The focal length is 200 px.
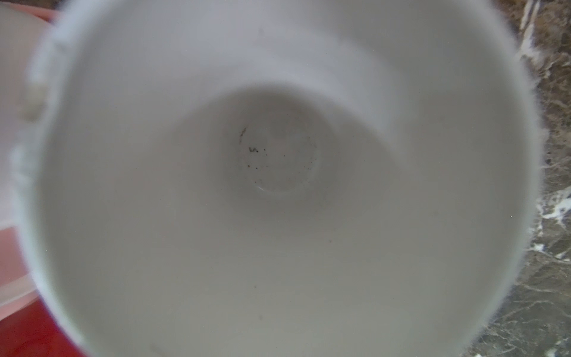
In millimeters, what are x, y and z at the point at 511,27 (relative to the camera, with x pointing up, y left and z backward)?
(87, -141, -124)

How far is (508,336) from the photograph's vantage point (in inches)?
7.21

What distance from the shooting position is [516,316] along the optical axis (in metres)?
0.178

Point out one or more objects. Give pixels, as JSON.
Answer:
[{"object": "light blue cup", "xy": [278, 185]}]

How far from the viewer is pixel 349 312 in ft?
0.217

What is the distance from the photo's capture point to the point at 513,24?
0.123 metres

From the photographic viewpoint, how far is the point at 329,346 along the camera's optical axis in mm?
65

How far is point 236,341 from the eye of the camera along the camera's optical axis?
0.060 meters

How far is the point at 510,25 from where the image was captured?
0.123 metres

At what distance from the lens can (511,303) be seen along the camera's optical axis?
6.87 inches

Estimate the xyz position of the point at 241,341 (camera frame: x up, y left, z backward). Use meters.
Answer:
(-0.050, 0.014, -0.065)
